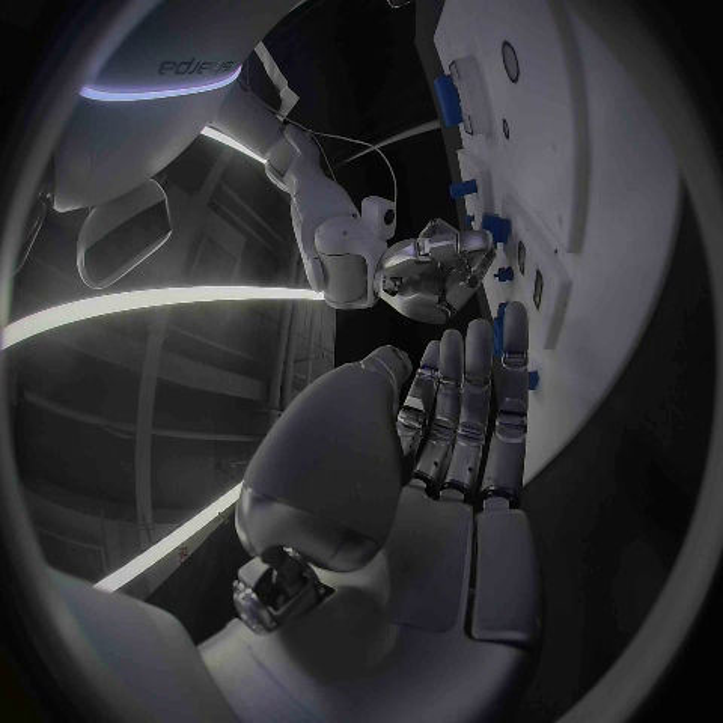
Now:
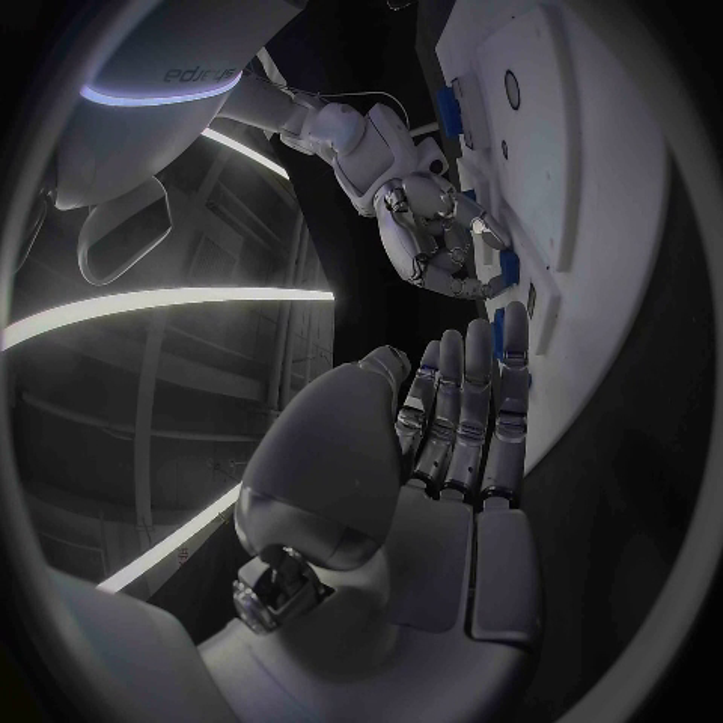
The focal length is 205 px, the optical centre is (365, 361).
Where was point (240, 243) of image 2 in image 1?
[242, 243]
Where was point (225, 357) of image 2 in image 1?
[226, 357]
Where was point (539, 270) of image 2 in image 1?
[547, 254]
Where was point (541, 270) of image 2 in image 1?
[548, 254]
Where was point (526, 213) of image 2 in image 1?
[530, 193]
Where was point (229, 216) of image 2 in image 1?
[231, 216]
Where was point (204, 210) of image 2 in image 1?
[206, 210]
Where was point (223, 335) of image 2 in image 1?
[225, 334]
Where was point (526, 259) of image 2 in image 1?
[531, 245]
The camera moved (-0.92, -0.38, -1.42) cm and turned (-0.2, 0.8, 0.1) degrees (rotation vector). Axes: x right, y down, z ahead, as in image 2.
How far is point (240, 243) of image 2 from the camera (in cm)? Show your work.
In image 1: (242, 243)
Lens distortion: too large to triangulate
Estimated depth ≈ 207.0 cm
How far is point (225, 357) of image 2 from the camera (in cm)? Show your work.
In image 1: (226, 357)
Lens distortion: too large to triangulate
Estimated depth ≈ 182.9 cm
